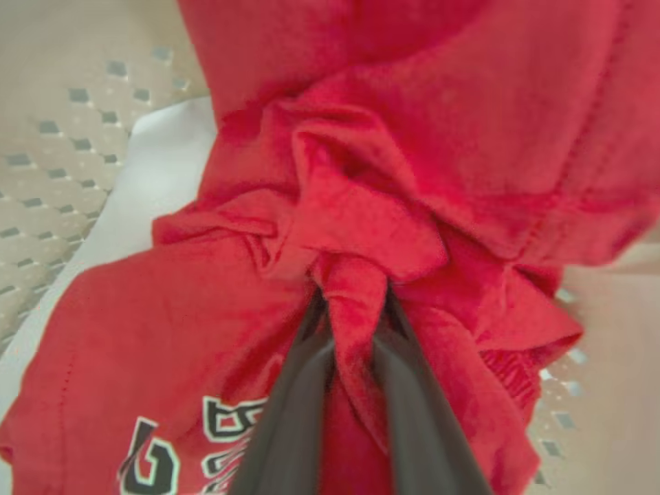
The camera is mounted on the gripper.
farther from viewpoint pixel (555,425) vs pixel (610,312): Pixel (555,425).
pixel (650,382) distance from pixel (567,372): 1 inch.
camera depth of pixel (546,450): 5 inches.
